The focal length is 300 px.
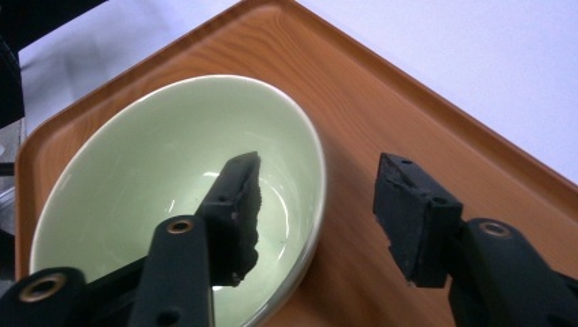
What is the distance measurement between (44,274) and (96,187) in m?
0.10

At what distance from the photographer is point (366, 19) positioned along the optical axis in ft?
0.80

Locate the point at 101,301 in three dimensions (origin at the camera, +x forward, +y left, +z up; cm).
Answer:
(6.1, 3.9, -2.9)

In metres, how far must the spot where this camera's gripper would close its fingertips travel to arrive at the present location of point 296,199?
0.05

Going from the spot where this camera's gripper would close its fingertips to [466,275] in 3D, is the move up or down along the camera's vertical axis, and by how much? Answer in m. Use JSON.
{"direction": "down", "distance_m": 0.019}

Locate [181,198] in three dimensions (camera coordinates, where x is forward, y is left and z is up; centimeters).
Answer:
(17.5, 6.3, -2.1)

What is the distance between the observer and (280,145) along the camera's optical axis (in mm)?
142

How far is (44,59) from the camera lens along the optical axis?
0.35 metres

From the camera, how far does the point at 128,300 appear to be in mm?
63

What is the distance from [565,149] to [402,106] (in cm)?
8.4

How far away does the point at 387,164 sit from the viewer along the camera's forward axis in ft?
0.32

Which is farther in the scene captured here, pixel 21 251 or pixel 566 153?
pixel 21 251

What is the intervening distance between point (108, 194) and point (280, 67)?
15.1 centimetres

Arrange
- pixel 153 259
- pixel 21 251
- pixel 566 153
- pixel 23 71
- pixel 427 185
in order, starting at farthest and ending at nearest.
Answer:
pixel 23 71
pixel 21 251
pixel 566 153
pixel 427 185
pixel 153 259

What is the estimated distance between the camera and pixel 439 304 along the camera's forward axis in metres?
0.13

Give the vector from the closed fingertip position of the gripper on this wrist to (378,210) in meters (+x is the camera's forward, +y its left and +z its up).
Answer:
(-0.007, -0.023, -0.010)

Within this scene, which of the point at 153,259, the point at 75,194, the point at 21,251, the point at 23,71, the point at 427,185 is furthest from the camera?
the point at 23,71

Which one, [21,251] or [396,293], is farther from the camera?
[21,251]

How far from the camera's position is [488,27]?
0.677 feet

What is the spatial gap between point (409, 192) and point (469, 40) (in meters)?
0.18

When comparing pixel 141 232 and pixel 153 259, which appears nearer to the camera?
pixel 153 259

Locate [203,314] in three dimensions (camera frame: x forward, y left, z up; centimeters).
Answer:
(4.6, 1.3, -2.4)

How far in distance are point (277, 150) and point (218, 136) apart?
37 mm

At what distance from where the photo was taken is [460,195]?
0.494 feet

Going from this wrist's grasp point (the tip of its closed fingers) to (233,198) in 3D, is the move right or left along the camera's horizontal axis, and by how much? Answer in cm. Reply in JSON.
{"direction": "left", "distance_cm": 2.2}

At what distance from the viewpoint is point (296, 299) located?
14.5 centimetres

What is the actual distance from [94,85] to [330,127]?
0.25 m
